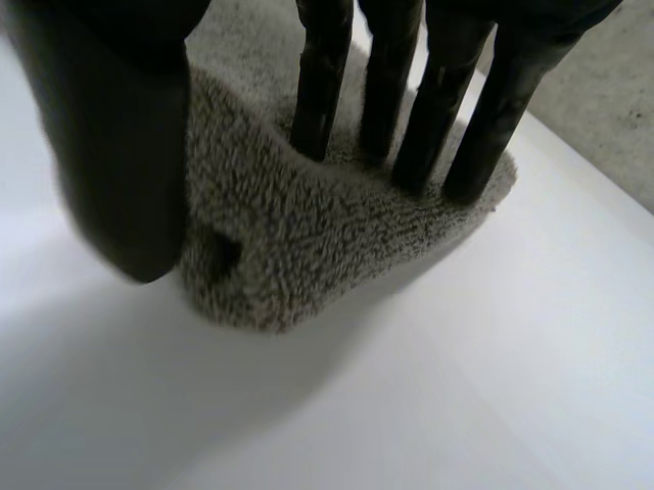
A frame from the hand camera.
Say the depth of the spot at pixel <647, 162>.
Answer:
52.6 cm
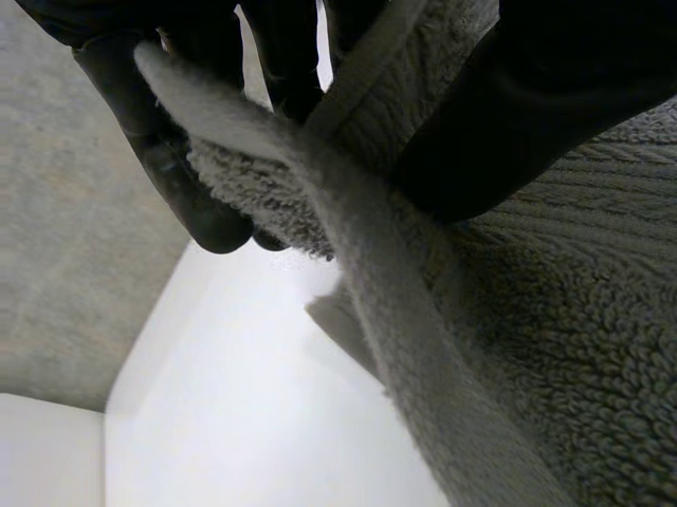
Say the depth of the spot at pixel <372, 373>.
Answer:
19.1 cm
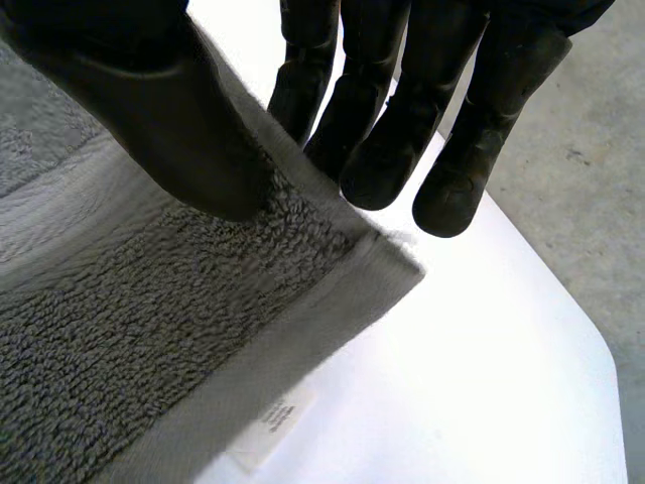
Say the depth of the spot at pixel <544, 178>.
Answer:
49.5 cm
